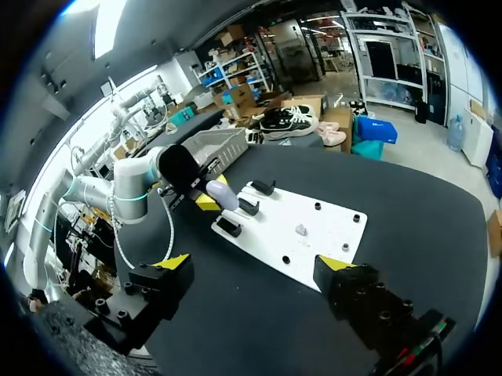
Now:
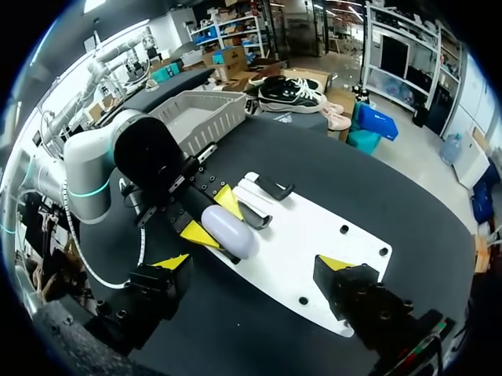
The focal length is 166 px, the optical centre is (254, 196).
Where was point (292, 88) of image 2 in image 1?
[287, 116]
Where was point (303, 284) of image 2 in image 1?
[287, 248]
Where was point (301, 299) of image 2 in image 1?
[284, 258]
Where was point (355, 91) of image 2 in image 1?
[352, 105]
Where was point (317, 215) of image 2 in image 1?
[297, 200]
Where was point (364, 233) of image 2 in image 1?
[337, 207]
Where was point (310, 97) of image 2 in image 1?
[302, 121]
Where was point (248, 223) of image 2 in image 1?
[245, 211]
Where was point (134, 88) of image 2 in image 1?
[154, 131]
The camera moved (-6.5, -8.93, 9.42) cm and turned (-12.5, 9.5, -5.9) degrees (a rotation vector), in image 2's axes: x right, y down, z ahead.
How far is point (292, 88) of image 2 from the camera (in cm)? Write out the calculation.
In image 1: (287, 116)
Lens distortion: too large to triangulate
Estimated depth: about 57.3 cm
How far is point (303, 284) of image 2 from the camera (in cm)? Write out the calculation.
In image 1: (287, 248)
Lens distortion: too large to triangulate
Estimated depth: about 19.8 cm
